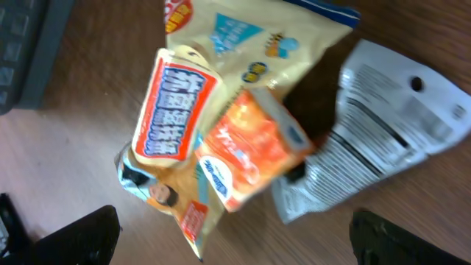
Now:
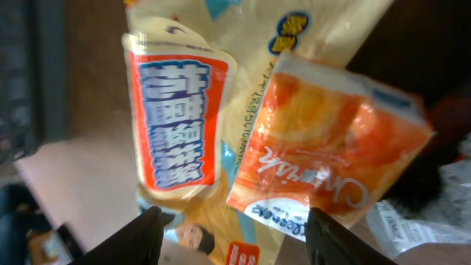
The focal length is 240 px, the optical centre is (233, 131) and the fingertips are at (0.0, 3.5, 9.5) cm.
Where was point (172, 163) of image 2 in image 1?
[161, 136]
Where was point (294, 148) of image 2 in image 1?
[237, 131]
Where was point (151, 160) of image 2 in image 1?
[148, 131]
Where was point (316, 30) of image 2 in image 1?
[270, 74]
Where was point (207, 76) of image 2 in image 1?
[202, 84]
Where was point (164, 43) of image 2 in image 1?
[184, 59]
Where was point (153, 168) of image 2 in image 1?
[147, 137]
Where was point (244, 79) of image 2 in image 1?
[224, 91]
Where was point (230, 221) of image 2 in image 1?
[192, 185]
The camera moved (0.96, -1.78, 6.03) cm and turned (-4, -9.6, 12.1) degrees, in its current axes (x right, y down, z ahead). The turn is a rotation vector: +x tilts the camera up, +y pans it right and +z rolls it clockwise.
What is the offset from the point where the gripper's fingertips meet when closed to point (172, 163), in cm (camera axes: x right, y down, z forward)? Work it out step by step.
In image 1: (161, 136)
Lens distortion: small
Corrected for the turn = (161, 136) rotated by (4, 9.6, -12.1) degrees = (204, 130)
Disparity in y = 130 - 163 = -33 px
Pixels from centre = 130 - 131 = -1 px
Depth = (focal length * move down - pixels from centre * move ahead) / disparity = (240 * (-1.78) - (-1) * 6.03) / (-33) = (-427.2 - (-6.03)) / (-33) = -421.17 / (-33) = 12.8 cm
Right of the camera = (x - centre x) * depth / focal length = (172 - 233) * 12.8 / 240 = -3.3 cm
Down from the camera = (y - centre y) * depth / focal length = (163 - 131) * 12.8 / 240 = 1.7 cm
From the fingertips = (right, down, depth) - fingertips = (-3.3, 1.7, 12.8) - (0.0, 3.5, 9.5) = (-3.3, -1.8, 3.3) cm
Between the fingers? no
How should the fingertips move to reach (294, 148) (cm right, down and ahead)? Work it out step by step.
In image 1: (237, 131)
Lens distortion: small
Corrected for the turn = (237, 131) rotated by (4, 9.6, -12.1) degrees = (276, 109)
Disparity in y = 109 - 148 = -39 px
Pixels from centre = 109 - 131 = -22 px
Depth = (focal length * move down - pixels from centre * move ahead) / disparity = (240 * (-1.78) - (-22) * 6.03) / (-39) = (-427.2 - (-132.66)) / (-39) = -294.54 / (-39) = 7.6 cm
Right of the camera = (x - centre x) * depth / focal length = (294 - 233) * 7.6 / 240 = 1.9 cm
Down from the camera = (y - centre y) * depth / focal length = (148 - 131) * 7.6 / 240 = 0.5 cm
From the fingertips = (right, down, depth) - fingertips = (1.9, 0.5, 7.6) - (0.0, 3.5, 9.5) = (1.9, -3.0, -1.9) cm
Between the fingers? no
